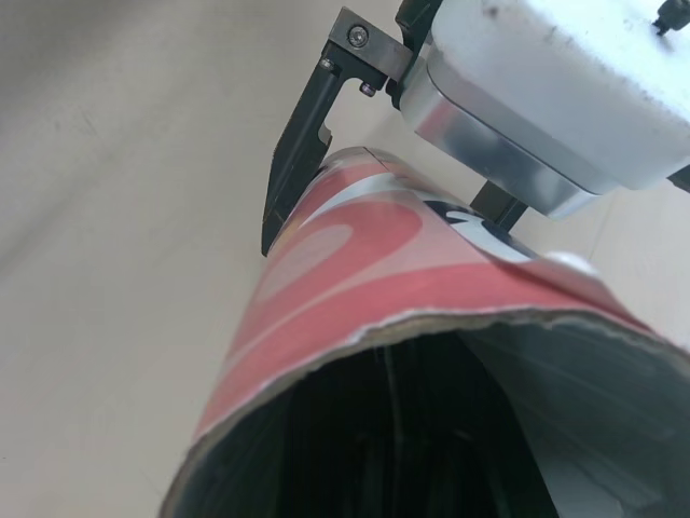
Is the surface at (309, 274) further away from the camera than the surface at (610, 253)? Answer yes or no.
No
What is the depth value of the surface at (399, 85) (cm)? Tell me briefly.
From the lens, the surface at (399, 85) is about 11.8cm away.
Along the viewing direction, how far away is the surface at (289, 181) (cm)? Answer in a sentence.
The range from the camera to the surface at (289, 181) is 13.3cm.
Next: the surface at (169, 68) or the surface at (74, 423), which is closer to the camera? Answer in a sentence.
Between the surface at (169, 68) and the surface at (74, 423), the one closer to the camera is the surface at (74, 423).
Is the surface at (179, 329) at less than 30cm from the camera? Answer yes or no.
Yes
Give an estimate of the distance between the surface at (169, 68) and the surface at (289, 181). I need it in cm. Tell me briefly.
The surface at (169, 68) and the surface at (289, 181) are 7.7cm apart.
